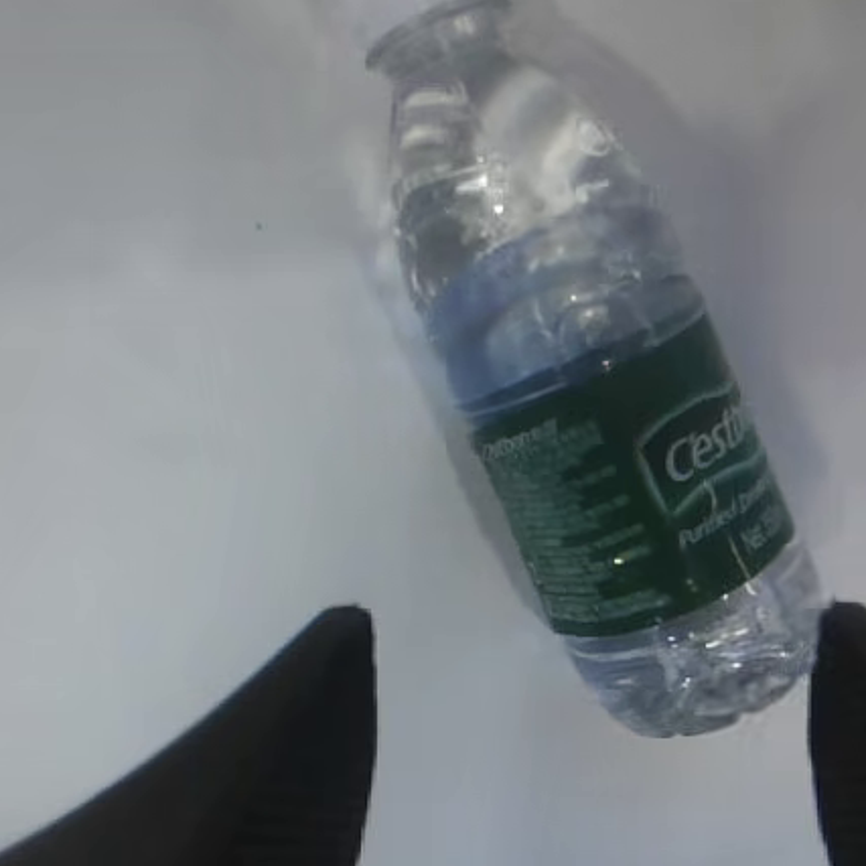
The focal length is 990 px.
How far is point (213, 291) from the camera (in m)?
0.23
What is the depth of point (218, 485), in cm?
24.0
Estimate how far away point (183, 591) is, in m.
0.24
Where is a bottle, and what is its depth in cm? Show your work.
Location: (556, 299)
Opposite edges: (449, 383), (689, 280)
Size in pixels = sqrt((689 - 449)**2 + (383 - 280)**2) = 261 px
Real size ~ 5.6 cm
Depth = focal length * real size / size in pixels = 990 * 5.6 / 261 = 21.2 cm
